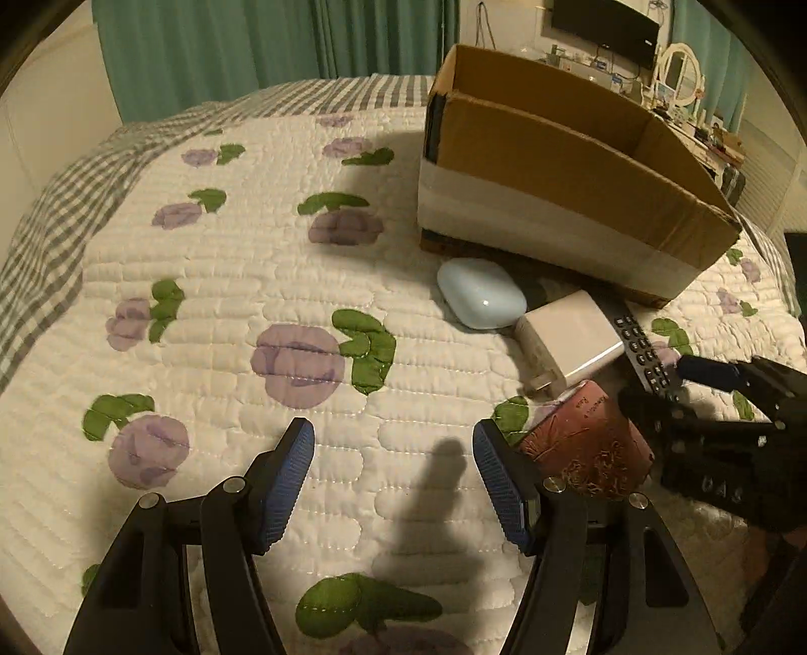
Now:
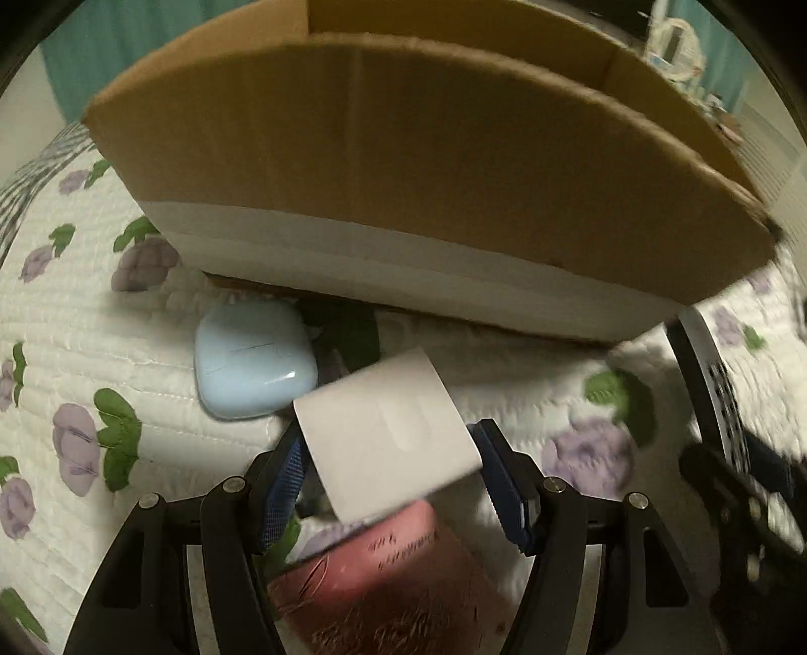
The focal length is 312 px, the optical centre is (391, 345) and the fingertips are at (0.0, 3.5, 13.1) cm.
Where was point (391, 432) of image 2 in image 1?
[581, 330]
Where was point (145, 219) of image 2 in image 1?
[328, 195]
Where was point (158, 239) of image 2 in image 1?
[359, 210]
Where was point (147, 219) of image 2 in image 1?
[338, 194]
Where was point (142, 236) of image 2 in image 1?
[335, 206]
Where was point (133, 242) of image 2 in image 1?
[325, 209]
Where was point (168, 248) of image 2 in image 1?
[373, 218]
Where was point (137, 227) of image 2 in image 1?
[321, 199]
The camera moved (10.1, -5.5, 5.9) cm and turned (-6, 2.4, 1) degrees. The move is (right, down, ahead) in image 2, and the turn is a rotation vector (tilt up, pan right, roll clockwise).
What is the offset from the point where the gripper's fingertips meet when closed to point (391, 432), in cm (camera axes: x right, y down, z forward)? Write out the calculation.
In image 1: (581, 330)
Lens distortion: too large to triangulate
Depth ≈ 9.6 cm
Right of the camera = (x - centre x) × depth / focal length = (391 - 391) × 9.6 / 312 = 0.0 cm
Down from the camera = (y - centre y) × depth / focal length = (432 - 345) × 9.6 / 312 = 2.7 cm
Offset = (right, down, depth) - fingertips = (0.0, 2.7, 9.6) - (0.0, 3.5, 13.1) = (0.0, -0.8, -3.5) cm
Would the fingertips close on that exact spot? maybe
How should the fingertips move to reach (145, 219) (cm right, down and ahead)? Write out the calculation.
In image 1: (328, 195)
Lens distortion: too large to triangulate
Depth ≈ 14.3 cm
Right of the camera ≈ -16.1 cm
Down from the camera ≈ -8.2 cm
Offset = (right, down, depth) - fingertips = (-16.1, -8.2, 14.3) - (0.0, 3.5, 13.1) = (-16.1, -11.7, 1.2) cm
Would the fingertips close on that exact spot? no
